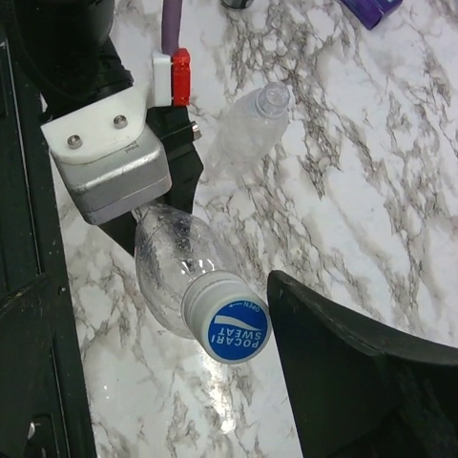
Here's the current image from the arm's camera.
Quick check: width of the cap at (x=226, y=317), in centimeters? Tell me briefly.
Maybe 3.7 cm.
Quick one: depth of the bottle at (x=197, y=296), in centimeters? Answer in a sentence.
I'd estimate 15.0 cm.
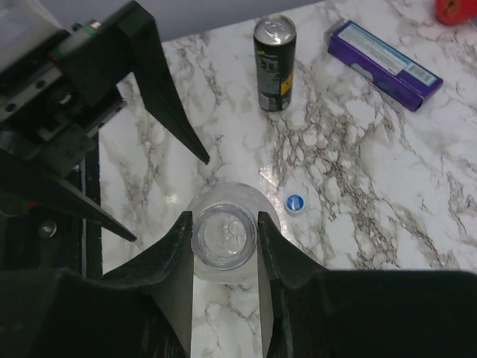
Quick check: width of the blue-topped white cap at (x=295, y=203), in centimeters? Tell me briefly.
Maybe 2.7 cm.
Quick one: depth of the blue-topped white cap at (x=295, y=203), in centimeters? Answer in a sentence.
I'd estimate 42.6 cm.
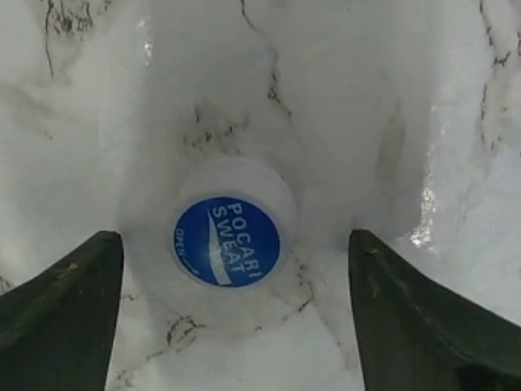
Quick check: width of the blue cap at (x=225, y=239), in centimeters? Tell me briefly.
Maybe 2.5 cm.
Quick one: depth of the blue cap at (x=225, y=239), in centimeters? Answer in a sentence.
I'd estimate 13.6 cm.
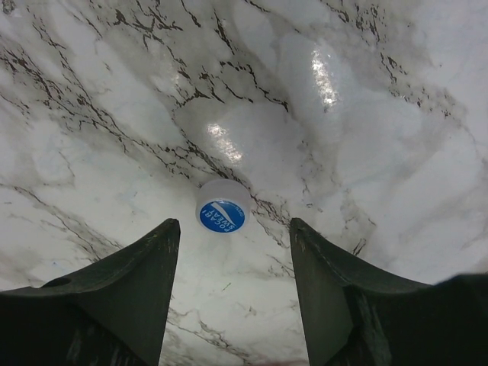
Quick check: width of the white-sided bottle cap at (x=224, y=200), in centimeters? Tell me briefly.
Maybe 2.9 cm.
Quick one: depth of the white-sided bottle cap at (x=224, y=200), in centimeters? Answer in a sentence.
I'd estimate 15.6 cm.
